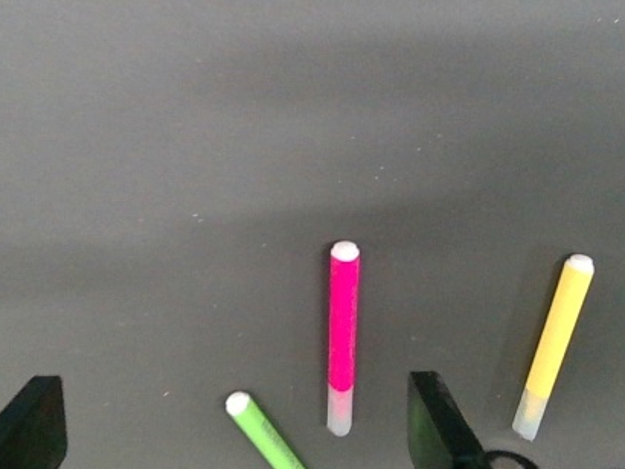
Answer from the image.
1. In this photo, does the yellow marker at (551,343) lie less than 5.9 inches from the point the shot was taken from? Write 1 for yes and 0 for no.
0
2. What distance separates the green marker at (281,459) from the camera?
15.2 inches
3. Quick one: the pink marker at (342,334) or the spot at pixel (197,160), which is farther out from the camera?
The pink marker at (342,334)
